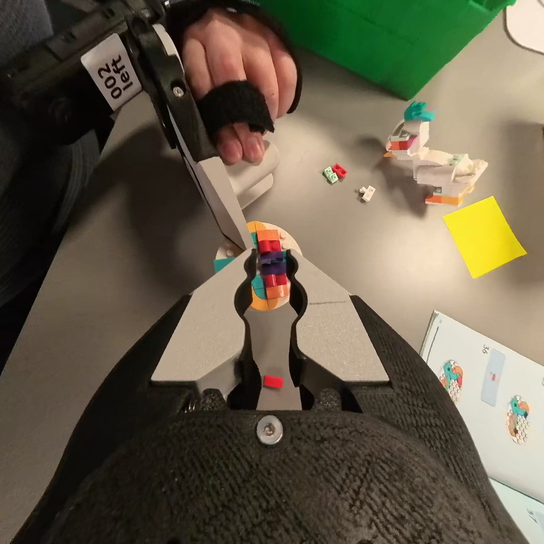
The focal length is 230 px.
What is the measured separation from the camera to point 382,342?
75 millimetres

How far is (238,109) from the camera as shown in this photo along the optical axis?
0.423 ft

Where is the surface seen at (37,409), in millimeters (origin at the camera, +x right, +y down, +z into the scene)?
(-186, 109, 181)

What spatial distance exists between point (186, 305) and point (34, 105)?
0.166 metres

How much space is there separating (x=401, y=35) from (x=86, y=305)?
38.5 centimetres

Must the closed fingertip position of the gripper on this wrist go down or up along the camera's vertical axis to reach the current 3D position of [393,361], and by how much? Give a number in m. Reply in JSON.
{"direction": "down", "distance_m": 0.040}

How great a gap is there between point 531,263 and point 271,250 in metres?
0.326

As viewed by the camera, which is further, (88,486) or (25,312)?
(25,312)

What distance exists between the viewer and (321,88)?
0.263m

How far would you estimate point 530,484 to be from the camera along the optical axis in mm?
220

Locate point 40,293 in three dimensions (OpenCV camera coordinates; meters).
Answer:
(-0.196, 0.018, 0.193)

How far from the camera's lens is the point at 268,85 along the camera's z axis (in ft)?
0.510

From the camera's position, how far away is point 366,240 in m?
0.243

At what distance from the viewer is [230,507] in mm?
40

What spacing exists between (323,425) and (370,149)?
291 mm

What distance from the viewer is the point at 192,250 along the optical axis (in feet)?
0.712

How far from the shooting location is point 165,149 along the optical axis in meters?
0.227

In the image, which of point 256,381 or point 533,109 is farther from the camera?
point 533,109

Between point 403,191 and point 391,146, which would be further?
point 403,191

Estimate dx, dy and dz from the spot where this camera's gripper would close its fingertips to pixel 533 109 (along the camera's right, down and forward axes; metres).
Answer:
(0.349, -0.203, 0.151)

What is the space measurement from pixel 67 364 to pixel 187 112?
215 mm

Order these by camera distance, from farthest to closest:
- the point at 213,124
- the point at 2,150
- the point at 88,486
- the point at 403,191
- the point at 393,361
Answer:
the point at 403,191 > the point at 2,150 > the point at 213,124 > the point at 393,361 > the point at 88,486

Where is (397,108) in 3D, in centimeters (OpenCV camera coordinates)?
(15.1, -19.7, 27.4)

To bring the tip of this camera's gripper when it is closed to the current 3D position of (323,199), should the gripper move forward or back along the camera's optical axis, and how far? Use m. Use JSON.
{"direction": "forward", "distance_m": 0.090}

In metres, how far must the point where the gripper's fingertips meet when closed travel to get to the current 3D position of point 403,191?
0.198

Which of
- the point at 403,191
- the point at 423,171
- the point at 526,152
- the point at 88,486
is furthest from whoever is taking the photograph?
the point at 526,152

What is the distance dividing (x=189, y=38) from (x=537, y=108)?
44.5 centimetres
